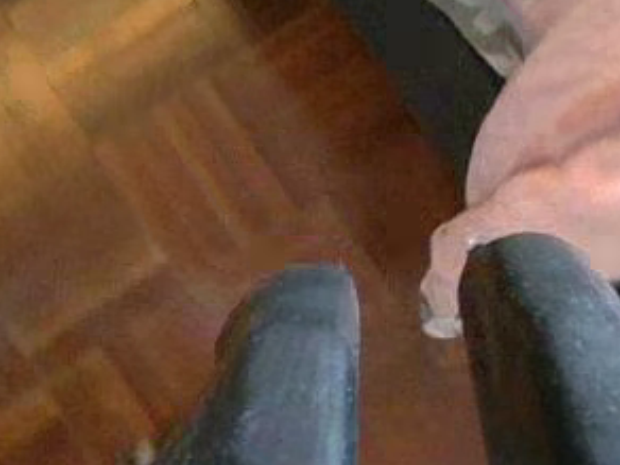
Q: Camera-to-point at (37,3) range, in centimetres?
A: Roughly 70.3 centimeters.
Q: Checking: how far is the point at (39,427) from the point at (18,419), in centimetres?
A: roughly 1.8 centimeters
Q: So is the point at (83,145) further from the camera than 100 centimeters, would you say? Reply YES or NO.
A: NO
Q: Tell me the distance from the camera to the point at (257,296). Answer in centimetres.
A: About 8.9 centimeters.
